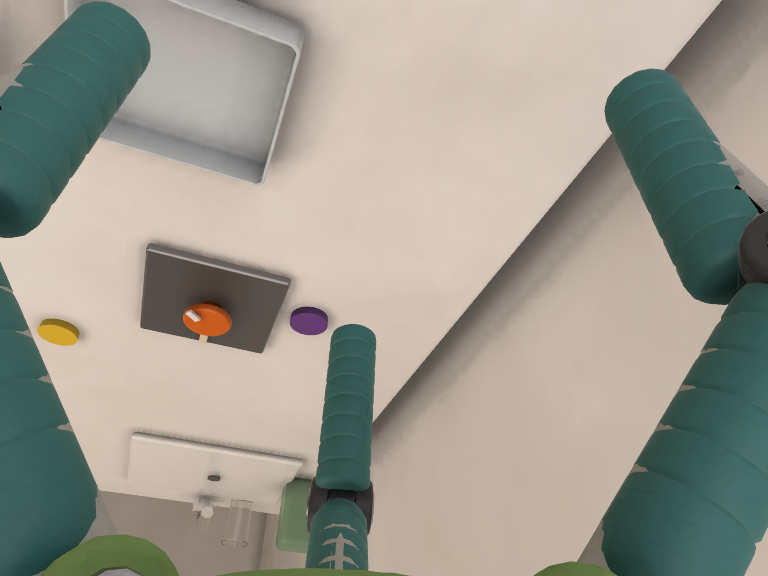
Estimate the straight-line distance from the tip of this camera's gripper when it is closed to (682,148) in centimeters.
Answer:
6.4

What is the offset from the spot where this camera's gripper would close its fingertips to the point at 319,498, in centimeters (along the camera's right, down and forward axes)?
(-1.3, 7.6, 1.0)

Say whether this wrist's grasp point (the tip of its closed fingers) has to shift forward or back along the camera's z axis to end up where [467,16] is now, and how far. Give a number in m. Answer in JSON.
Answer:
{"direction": "forward", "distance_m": 0.287}

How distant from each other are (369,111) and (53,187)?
1.397 ft

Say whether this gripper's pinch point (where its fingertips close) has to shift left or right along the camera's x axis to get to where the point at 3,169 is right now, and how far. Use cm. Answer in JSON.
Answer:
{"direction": "left", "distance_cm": 4.4}

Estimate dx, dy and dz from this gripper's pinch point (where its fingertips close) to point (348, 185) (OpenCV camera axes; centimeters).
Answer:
(-3.2, -7.6, 41.2)

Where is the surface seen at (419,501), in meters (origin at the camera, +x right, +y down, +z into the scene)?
(0.052, 0.311, 0.807)

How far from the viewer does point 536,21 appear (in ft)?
1.366

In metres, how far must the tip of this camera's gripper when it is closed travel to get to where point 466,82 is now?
0.365

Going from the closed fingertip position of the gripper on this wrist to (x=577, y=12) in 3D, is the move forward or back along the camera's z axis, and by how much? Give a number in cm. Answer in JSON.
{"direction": "forward", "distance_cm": 28.3}

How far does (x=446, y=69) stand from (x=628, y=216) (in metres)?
0.225

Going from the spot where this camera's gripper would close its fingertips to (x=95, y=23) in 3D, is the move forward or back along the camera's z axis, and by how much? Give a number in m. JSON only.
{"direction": "back", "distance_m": 0.037}

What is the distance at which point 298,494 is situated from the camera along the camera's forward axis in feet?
3.573

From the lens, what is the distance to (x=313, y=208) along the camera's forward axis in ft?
1.849

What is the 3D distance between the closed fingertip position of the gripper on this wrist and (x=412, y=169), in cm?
40.7

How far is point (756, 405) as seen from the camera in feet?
0.200

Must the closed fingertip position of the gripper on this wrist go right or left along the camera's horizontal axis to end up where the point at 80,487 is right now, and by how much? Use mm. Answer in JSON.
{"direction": "left", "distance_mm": 28}

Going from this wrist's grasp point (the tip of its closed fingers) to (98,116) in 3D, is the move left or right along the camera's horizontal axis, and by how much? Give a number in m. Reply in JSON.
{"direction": "left", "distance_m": 0.041}

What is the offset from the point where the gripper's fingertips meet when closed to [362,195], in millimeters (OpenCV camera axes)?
(-18, -68, 422)

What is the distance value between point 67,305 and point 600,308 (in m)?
0.626
